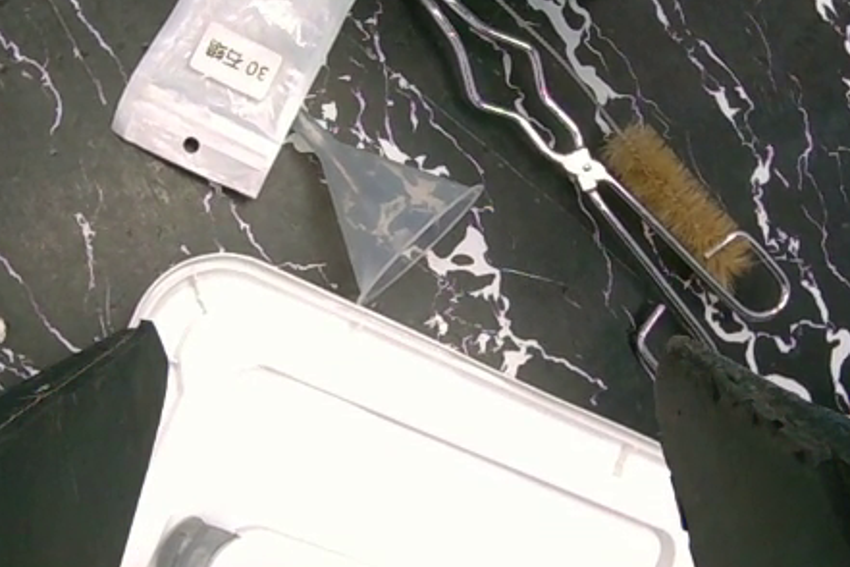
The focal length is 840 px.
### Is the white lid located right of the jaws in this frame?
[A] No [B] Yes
B

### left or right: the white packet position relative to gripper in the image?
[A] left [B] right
A

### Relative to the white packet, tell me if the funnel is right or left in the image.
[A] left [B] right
B

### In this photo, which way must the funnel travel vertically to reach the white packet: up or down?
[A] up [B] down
A

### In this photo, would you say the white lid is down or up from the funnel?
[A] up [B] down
B

